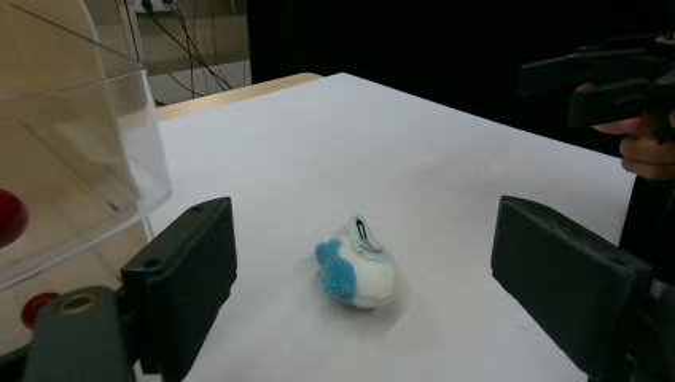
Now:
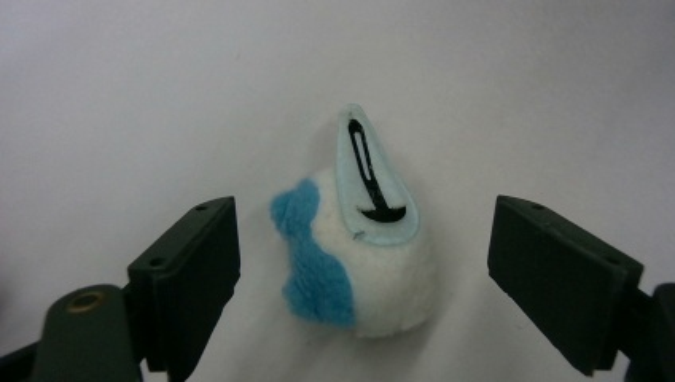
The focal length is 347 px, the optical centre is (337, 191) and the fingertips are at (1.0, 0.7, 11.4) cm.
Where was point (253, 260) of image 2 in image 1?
[298, 282]
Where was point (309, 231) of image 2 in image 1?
[336, 252]
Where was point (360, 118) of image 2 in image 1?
[361, 219]
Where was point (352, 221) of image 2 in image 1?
[357, 248]
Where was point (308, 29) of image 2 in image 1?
[336, 184]
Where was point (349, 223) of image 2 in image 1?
[356, 249]
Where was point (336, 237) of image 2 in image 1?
[349, 254]
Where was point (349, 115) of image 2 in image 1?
[356, 217]
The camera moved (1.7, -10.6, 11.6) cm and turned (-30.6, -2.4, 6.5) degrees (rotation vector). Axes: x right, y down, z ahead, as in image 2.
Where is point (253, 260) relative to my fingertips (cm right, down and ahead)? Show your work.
Same point in image 1: (298, 282)
Lens distortion: small
Corrected for the turn = (298, 282) rotated by (30.6, 2.4, -6.5) degrees = (313, 96)
Parallax in y = 96 - 260 = -164 px
Pixels from centre = 96 - 191 = -95 px
Depth = (focal length · move down - pixels from centre · move ahead) / parallax = (347 · (-10.6) - (-95) · 11.6) / (-164) = (-3678.2 - (-1102)) / (-164) = -2576.2 / (-164) = 15.7 cm
Right of the camera = (x - centre x) · depth / focal length = (253 - 337) · 15.7 / 347 = -3.8 cm
Down from the camera = (y - centre y) · depth / focal length = (260 - 191) · 15.7 / 347 = 3.1 cm
From the fingertips = (right, down, depth) - fingertips = (-3.8, 3.1, 15.7) - (1.0, 0.7, 11.4) = (-4.8, 2.4, 4.3) cm
Between the fingers? no
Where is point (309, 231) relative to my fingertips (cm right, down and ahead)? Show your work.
Same point in image 1: (336, 252)
Lens distortion: small
Corrected for the turn = (336, 252) rotated by (30.6, 2.4, -6.5) degrees = (347, 60)
Parallax in y = 60 - 231 = -171 px
Pixels from centre = 60 - 191 = -131 px
Depth = (focal length · move down - pixels from centre · move ahead) / parallax = (347 · (-10.6) - (-131) · 11.6) / (-171) = (-3678.2 - (-1519.6)) / (-171) = -2158.6 / (-171) = 12.6 cm
Right of the camera = (x - centre x) · depth / focal length = (309 - 337) · 12.6 / 347 = -1.0 cm
Down from the camera = (y - centre y) · depth / focal length = (231 - 191) · 12.6 / 347 = 1.5 cm
From the fingertips = (right, down, depth) - fingertips = (-1.0, 1.5, 12.6) - (1.0, 0.7, 11.4) = (-2.0, 0.8, 1.2) cm
Between the fingers? maybe
